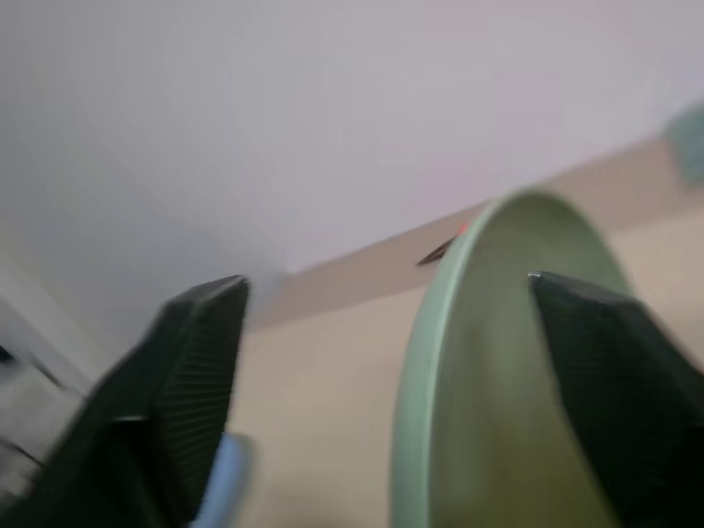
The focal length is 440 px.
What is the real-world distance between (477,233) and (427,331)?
27 millimetres

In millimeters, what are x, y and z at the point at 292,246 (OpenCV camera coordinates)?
(-107, -35, 862)

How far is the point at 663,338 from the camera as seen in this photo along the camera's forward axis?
68mm

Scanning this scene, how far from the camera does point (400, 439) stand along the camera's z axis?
3.18 inches

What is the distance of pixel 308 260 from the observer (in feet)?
2.84

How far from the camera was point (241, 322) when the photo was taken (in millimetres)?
95

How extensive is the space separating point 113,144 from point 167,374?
3.194ft

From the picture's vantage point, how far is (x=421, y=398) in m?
0.08

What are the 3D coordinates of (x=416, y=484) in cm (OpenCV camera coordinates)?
(1.2, 3.9, 7.6)

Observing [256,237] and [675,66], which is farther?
[256,237]

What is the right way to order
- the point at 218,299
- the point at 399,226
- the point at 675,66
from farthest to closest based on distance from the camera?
the point at 399,226
the point at 675,66
the point at 218,299

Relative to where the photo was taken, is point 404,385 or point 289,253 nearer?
point 404,385

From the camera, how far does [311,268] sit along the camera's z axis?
2.762 feet

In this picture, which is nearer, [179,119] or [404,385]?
[404,385]

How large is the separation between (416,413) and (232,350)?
0.126 ft

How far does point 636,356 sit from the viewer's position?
67 mm

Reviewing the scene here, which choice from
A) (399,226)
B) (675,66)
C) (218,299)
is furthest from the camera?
(399,226)

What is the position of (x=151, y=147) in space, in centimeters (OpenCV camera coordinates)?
(-38.5, -23.1, 85.2)

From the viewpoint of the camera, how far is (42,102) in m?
0.89

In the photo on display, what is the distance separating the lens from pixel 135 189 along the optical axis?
0.93 meters

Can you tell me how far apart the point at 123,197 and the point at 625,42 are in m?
0.94

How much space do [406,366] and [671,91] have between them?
0.58 m

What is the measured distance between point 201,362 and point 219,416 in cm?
1.4
